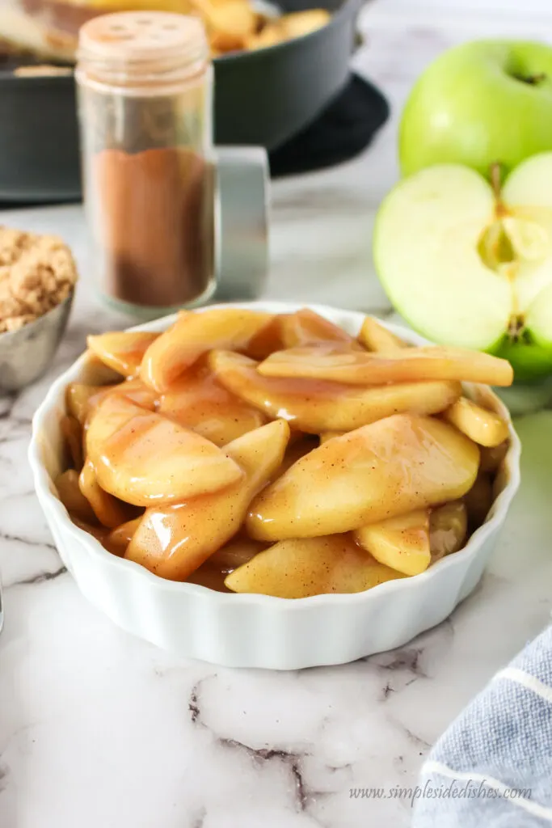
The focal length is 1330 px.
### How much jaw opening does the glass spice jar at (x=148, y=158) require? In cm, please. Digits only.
4

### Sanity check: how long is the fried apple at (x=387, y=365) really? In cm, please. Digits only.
7

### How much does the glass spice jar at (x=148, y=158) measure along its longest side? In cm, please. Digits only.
11

